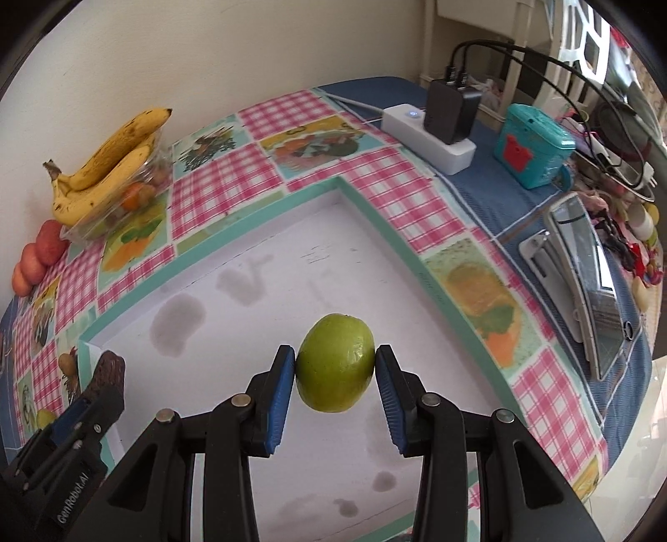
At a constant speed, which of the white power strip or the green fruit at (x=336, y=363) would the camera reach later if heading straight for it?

the white power strip

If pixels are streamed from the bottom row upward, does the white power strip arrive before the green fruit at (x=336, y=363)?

no

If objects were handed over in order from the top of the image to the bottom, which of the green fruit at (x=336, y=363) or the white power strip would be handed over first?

the white power strip

